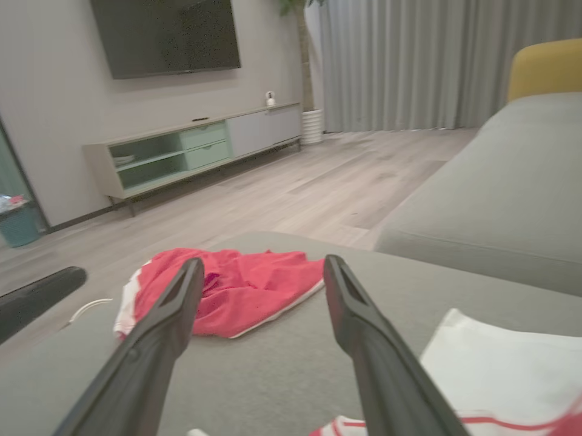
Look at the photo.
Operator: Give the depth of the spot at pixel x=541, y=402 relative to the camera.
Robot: Approximately 21.1 centimeters.
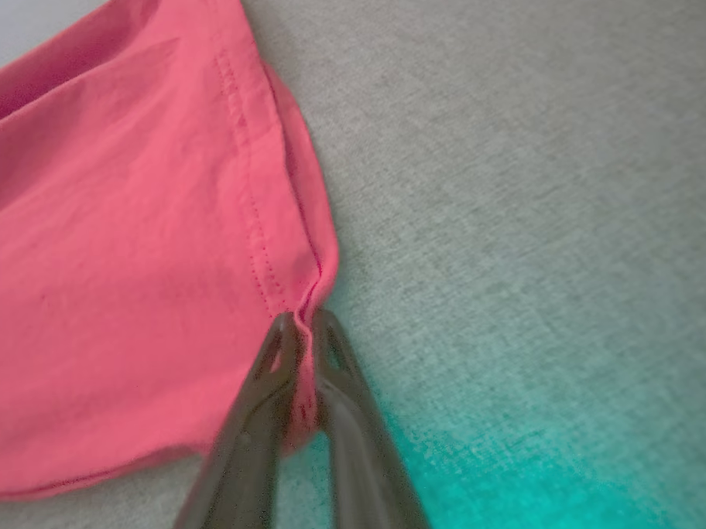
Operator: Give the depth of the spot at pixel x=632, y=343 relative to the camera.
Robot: Approximately 8.7 centimeters.
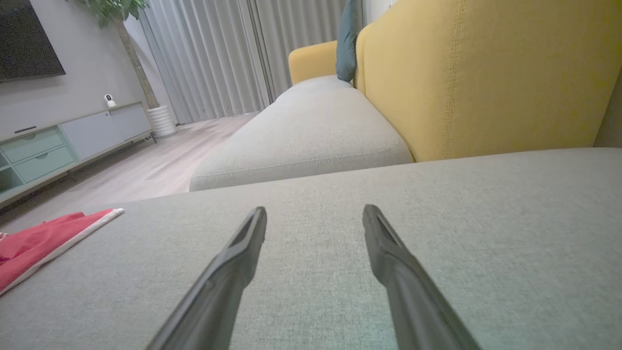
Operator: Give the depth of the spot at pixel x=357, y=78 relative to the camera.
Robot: Approximately 156.5 centimeters.
